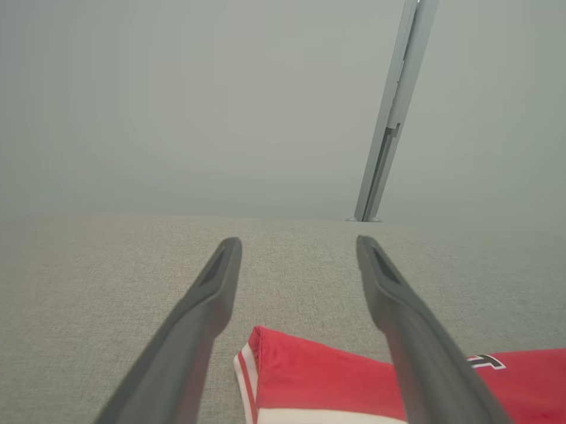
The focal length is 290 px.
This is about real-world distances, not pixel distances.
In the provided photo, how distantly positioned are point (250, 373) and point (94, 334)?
0.420ft

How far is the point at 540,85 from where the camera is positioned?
0.672 m

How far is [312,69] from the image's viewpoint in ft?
2.018

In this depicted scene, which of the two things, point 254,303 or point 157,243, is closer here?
point 254,303

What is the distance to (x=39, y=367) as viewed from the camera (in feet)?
0.651

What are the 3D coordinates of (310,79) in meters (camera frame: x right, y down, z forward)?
(0.059, -0.283, 0.623)

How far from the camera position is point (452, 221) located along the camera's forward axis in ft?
2.704

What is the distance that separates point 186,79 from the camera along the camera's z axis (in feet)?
1.933

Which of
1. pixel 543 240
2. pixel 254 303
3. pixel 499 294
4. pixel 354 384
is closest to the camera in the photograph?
pixel 354 384

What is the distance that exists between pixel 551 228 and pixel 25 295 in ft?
4.162

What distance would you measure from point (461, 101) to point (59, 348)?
0.848 meters

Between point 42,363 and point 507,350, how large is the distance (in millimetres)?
372

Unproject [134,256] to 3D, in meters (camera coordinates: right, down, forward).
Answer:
(-0.164, 0.050, 0.325)

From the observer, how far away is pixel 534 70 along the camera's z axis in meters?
0.656

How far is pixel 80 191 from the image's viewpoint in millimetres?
650

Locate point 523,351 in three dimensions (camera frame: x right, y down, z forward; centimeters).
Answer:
(21.4, 12.4, 22.9)

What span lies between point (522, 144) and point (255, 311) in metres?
0.875

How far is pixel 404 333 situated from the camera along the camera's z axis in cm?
6.6

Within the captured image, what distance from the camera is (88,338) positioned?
0.728 ft

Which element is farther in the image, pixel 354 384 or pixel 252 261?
pixel 252 261

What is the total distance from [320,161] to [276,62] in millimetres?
234

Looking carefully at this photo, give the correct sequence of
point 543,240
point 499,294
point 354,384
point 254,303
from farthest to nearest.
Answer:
point 543,240 → point 499,294 → point 254,303 → point 354,384

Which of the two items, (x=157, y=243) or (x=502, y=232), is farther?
(x=502, y=232)
